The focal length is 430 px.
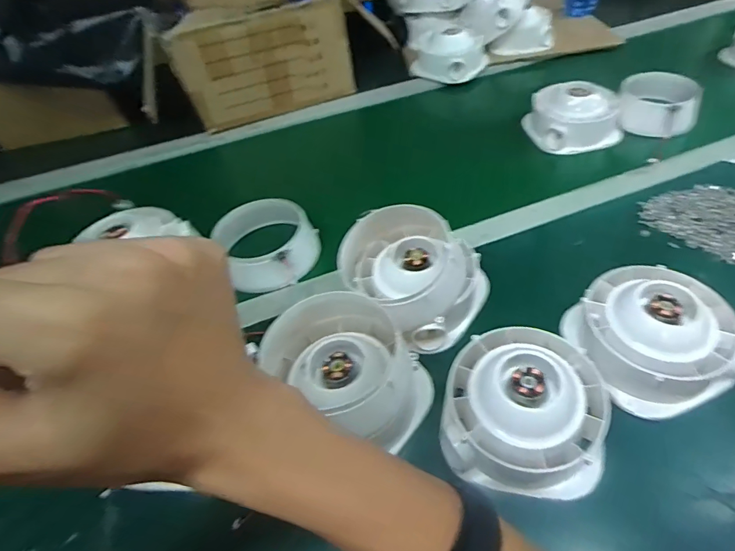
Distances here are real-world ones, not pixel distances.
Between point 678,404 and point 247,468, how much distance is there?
37.9cm

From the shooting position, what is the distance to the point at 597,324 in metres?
0.379

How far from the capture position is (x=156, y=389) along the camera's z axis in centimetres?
14.1

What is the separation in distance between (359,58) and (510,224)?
471mm

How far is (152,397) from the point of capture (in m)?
0.141

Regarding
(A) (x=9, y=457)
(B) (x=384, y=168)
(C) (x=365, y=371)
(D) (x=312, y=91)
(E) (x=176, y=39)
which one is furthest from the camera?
(B) (x=384, y=168)

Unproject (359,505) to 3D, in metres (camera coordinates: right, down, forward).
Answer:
(-0.003, 0.107, 0.201)

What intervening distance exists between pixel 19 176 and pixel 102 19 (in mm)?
306

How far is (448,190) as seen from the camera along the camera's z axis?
1.051 metres

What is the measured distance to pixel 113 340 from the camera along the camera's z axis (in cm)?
12.5

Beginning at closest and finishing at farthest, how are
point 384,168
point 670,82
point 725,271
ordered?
point 725,271 < point 670,82 < point 384,168

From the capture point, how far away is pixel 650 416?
36.5 cm

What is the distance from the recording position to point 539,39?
833 mm

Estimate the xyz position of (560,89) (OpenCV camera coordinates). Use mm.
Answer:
(299, -288, 633)

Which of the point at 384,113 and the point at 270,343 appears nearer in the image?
the point at 270,343

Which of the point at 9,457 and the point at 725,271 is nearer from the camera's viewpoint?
the point at 9,457

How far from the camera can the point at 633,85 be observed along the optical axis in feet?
2.135

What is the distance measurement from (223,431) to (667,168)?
664 millimetres

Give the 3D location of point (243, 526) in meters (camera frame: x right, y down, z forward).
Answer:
(-0.098, 0.203, 0.361)

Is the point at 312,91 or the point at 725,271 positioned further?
the point at 312,91

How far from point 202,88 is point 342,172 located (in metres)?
0.274

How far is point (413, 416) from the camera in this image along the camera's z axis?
0.398 meters

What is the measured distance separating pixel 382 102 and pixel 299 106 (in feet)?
0.529
